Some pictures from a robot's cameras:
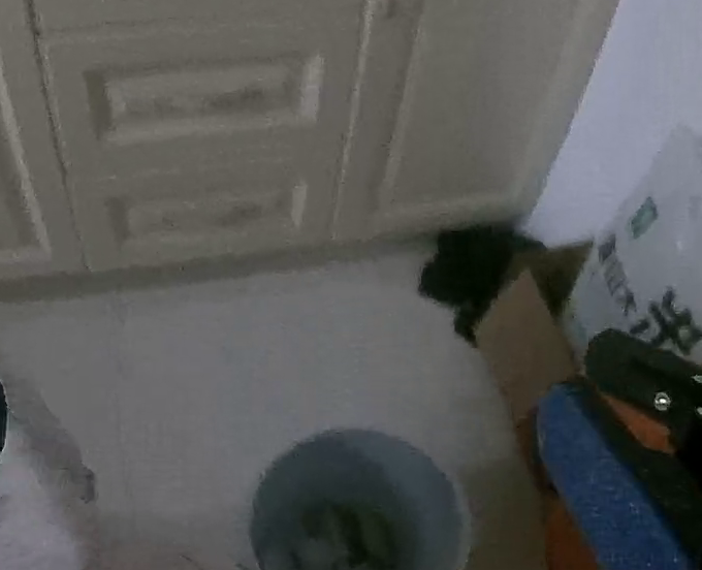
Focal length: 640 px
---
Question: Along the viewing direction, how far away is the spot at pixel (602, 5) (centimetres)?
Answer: Roughly 79.3 centimeters.

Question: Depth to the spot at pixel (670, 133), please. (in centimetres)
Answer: Roughly 78.0 centimeters.

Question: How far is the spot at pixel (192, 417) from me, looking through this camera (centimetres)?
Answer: Roughly 96.6 centimeters.

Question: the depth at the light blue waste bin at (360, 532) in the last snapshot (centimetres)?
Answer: Roughly 80.8 centimeters.

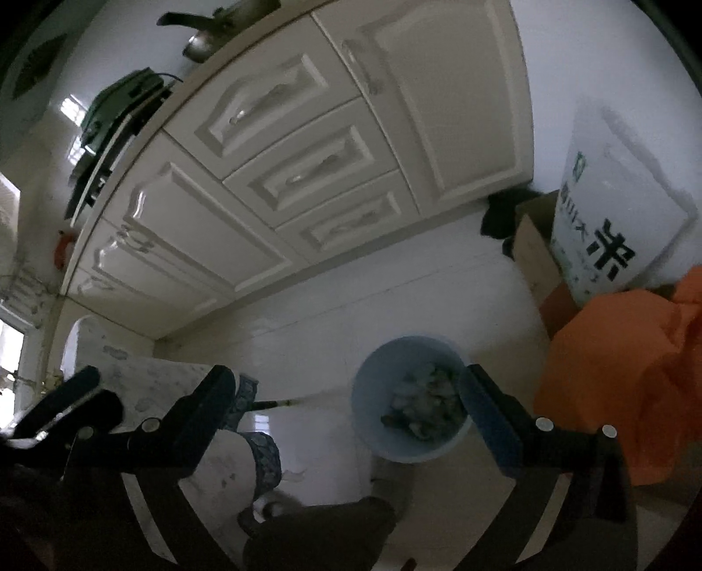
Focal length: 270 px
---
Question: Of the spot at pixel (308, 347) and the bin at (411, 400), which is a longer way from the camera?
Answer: The spot at pixel (308, 347).

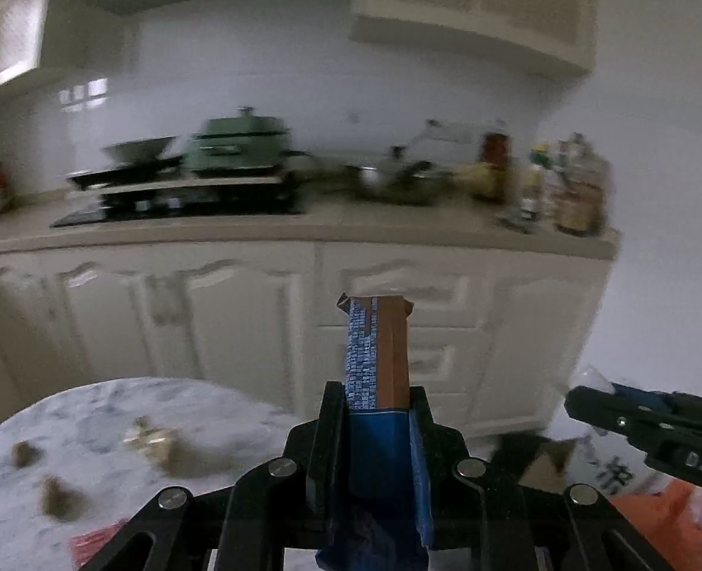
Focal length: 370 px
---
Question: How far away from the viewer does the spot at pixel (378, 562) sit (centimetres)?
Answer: Roughly 8.3 centimeters.

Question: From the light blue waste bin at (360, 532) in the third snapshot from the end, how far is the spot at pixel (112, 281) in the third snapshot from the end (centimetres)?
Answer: Roughly 58.8 centimeters.

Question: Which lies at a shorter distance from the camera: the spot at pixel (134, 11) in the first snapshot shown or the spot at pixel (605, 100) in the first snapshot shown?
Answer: The spot at pixel (134, 11) in the first snapshot shown.

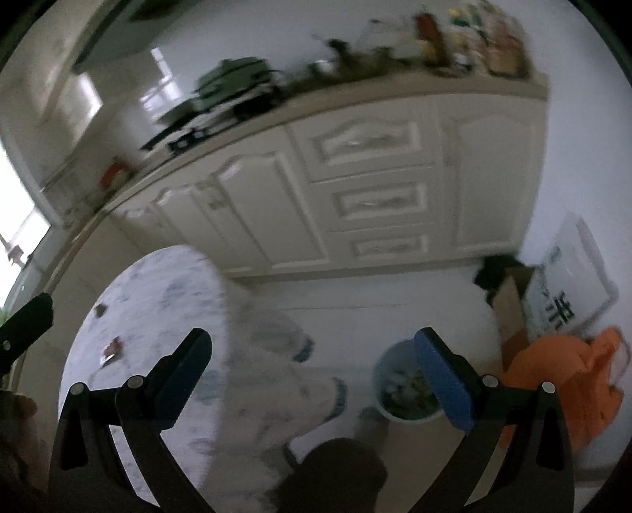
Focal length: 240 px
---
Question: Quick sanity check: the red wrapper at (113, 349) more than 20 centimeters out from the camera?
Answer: Yes.

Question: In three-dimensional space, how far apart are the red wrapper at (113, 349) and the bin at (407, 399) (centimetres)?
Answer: Roughly 78.7 centimeters.

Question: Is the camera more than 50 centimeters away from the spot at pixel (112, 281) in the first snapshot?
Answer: Yes.

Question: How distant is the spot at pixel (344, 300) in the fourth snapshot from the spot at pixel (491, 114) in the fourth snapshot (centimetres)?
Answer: Roughly 91.8 centimeters.

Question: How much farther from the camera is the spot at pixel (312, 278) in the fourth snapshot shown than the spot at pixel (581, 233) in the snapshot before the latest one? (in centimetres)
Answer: 33.0 centimeters.

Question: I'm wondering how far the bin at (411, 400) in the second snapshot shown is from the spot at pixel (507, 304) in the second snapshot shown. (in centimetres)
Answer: Roughly 37.7 centimeters.

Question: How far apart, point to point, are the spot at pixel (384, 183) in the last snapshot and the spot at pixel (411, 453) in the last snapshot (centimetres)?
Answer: Roughly 89.2 centimeters.

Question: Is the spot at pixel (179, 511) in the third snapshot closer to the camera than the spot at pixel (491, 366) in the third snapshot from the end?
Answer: Yes.

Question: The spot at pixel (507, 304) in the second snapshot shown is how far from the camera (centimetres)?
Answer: Roughly 66.2 centimeters.

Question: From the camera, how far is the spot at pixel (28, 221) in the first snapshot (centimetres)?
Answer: Roughly 80.8 centimeters.

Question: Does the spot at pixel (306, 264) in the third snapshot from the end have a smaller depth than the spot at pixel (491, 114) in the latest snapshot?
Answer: No.

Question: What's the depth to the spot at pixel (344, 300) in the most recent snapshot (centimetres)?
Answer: Roughly 105.9 centimeters.

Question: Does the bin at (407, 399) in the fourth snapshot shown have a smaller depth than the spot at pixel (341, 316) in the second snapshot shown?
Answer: Yes.

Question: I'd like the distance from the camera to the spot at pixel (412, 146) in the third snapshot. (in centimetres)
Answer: Roughly 124.8 centimeters.

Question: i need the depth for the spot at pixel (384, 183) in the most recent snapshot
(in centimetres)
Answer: Roughly 71.4 centimeters.

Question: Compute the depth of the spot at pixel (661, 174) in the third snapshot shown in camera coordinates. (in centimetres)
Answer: Roughly 65.7 centimeters.

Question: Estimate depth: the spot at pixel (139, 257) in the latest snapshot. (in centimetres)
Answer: Roughly 126.6 centimeters.

